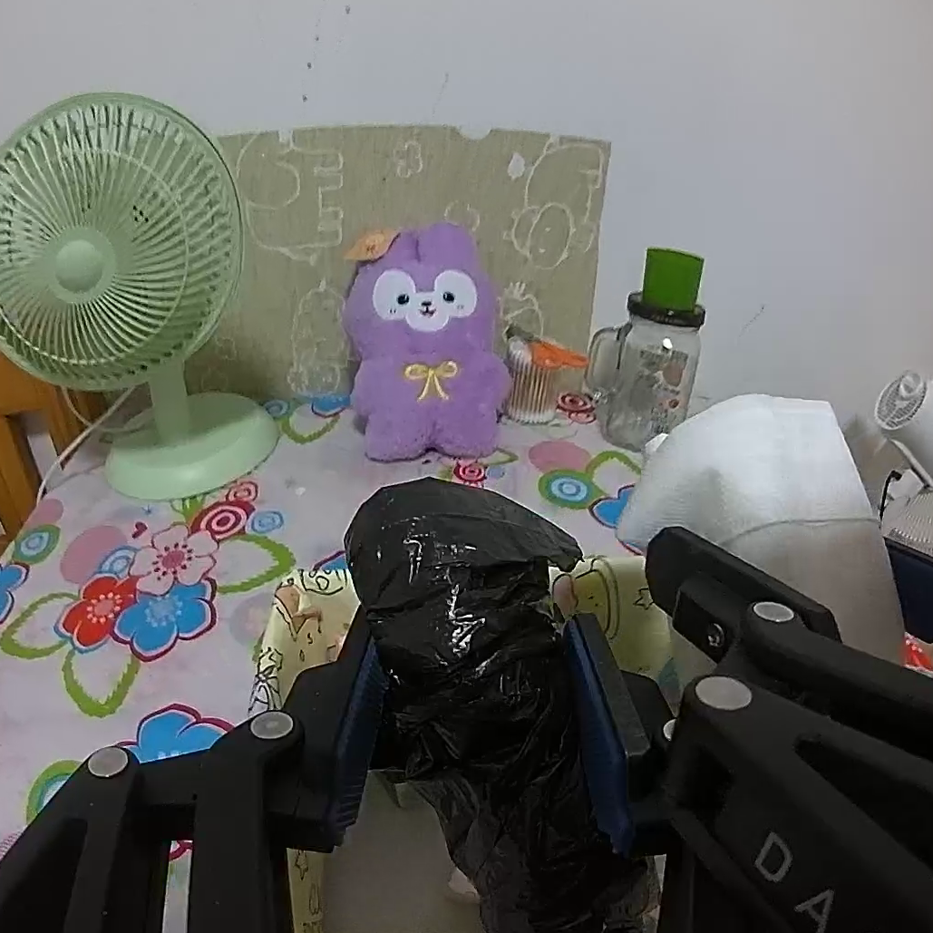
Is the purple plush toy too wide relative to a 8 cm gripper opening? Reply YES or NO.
YES
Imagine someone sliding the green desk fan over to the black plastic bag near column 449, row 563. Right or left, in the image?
right
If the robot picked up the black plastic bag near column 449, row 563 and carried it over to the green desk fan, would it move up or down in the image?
up
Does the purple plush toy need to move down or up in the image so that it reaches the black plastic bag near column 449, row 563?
down
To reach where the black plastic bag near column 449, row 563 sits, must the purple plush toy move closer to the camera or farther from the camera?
closer
